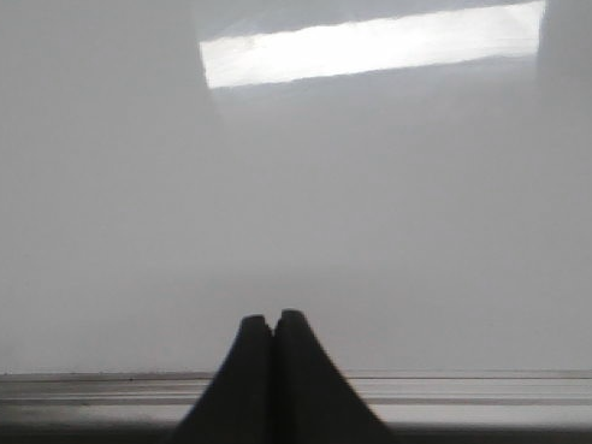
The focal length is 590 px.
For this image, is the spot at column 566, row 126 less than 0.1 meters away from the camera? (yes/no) no
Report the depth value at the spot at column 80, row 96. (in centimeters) The camera is 24.4 centimeters from the spot at column 80, row 96.
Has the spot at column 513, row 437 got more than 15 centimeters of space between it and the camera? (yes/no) yes
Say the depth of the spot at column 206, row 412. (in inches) Close to 3.2 inches.
